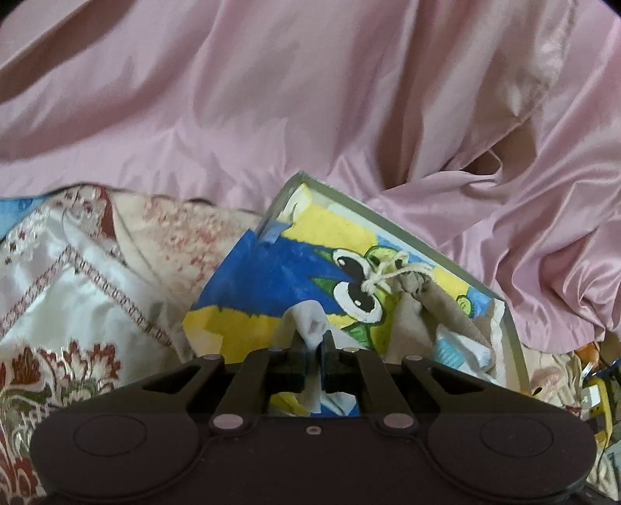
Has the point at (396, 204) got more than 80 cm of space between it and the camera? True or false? false
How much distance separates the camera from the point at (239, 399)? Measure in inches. 2.7
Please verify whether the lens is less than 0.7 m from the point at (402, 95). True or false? true
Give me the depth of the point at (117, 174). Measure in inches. 8.8
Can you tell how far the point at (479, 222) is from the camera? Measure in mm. 422
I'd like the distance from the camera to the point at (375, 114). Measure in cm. 39.0
